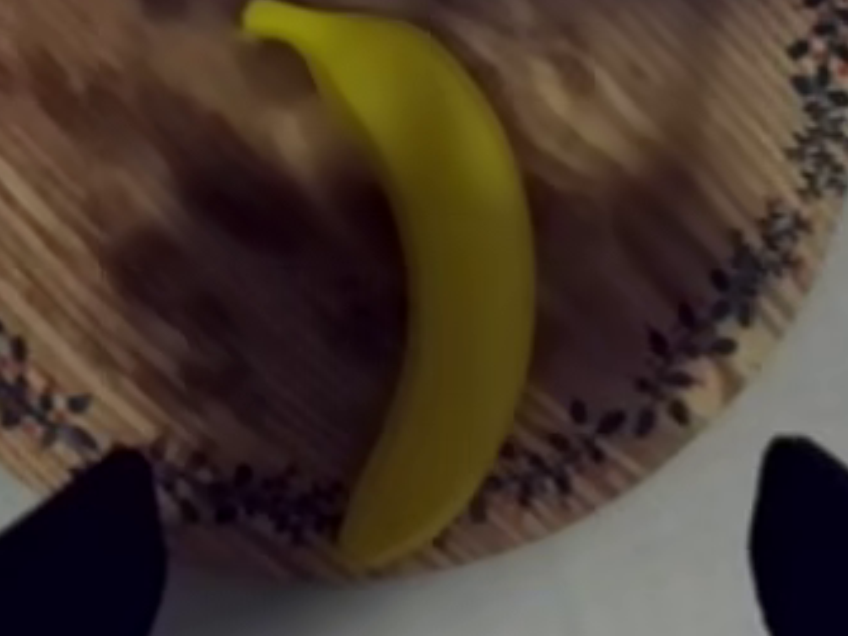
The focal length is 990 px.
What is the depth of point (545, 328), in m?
0.264
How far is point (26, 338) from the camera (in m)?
0.245
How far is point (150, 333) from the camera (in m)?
0.252
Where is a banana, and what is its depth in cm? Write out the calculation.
Location: (393, 82)
Edges: (367, 16), (457, 515)
Size in pixels = √((457 - 367)² + (515 - 16)²) = 507 px
Physical size ≈ 12.6 cm
Depth = focal length × physical size / size in pixels = 990 × 12.6 / 507 = 24.6 cm
